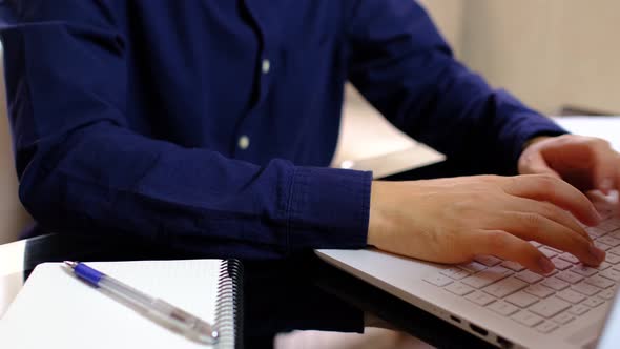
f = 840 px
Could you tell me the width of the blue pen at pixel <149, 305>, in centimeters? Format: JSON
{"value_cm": 1.3}
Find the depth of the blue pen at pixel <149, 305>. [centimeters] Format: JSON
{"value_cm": 58.2}
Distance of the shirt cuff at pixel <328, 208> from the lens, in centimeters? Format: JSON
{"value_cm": 68.4}
